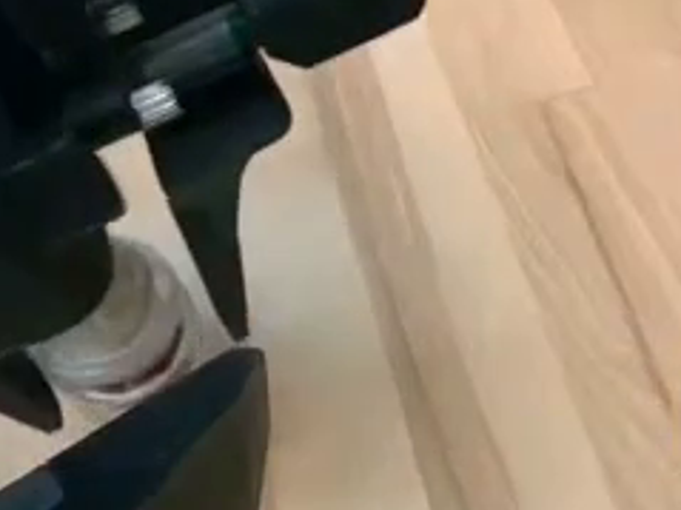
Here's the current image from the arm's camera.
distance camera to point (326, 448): 10.1 inches
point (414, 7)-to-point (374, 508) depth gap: 3.0 inches
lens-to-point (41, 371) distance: 9.1 inches
